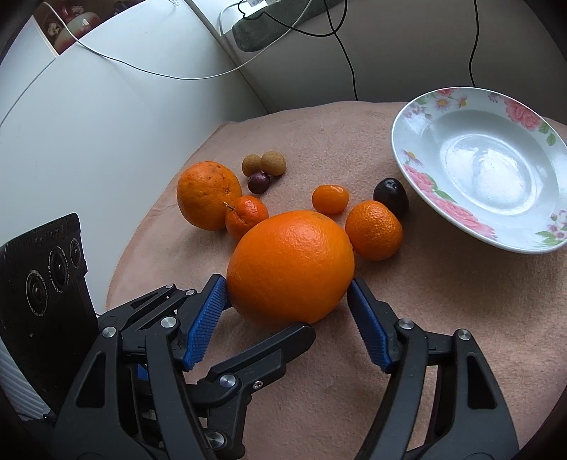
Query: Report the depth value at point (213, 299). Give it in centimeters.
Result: Depth: 9.5 cm.
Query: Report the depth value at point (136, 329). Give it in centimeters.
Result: Depth: 9.9 cm.
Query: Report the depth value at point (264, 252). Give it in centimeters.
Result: Depth: 9.8 cm.
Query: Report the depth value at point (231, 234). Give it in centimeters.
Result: Depth: 19.2 cm.
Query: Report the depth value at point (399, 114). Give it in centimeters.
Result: Depth: 14.9 cm.
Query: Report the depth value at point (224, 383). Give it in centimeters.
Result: Depth: 6.5 cm.
